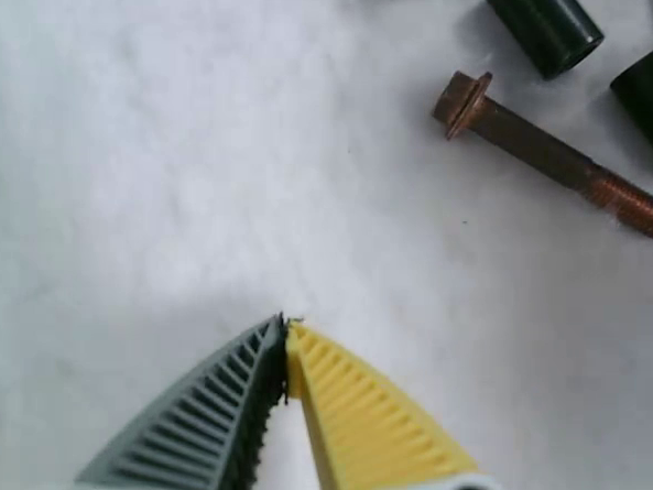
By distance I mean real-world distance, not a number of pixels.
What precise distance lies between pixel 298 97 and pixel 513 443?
115 millimetres

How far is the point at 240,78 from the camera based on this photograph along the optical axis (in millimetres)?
151

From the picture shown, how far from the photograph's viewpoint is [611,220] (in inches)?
5.57

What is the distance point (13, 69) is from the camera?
154mm

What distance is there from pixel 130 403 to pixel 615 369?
13.3 cm

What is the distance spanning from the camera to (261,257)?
142 millimetres

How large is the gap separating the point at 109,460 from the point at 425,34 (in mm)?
138

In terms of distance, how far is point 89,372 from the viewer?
13.8 cm

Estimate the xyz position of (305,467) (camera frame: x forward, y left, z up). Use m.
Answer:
(0.133, 0.006, -0.060)

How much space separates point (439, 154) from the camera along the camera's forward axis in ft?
0.479

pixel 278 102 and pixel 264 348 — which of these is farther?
pixel 278 102

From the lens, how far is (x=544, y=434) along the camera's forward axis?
0.134m

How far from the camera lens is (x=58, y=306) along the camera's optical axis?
0.141 m

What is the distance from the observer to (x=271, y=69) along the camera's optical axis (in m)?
0.152

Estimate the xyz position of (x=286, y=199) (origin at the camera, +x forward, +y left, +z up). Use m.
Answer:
(0.145, 0.012, 0.013)

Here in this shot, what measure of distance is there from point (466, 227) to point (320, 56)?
67 mm

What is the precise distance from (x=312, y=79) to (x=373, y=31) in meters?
0.024

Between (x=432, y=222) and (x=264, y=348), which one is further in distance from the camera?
(x=432, y=222)

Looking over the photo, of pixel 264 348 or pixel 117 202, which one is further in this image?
pixel 117 202

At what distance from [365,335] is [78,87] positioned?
0.373 feet

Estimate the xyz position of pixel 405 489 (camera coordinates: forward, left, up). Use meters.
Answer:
(0.078, -0.012, -0.039)
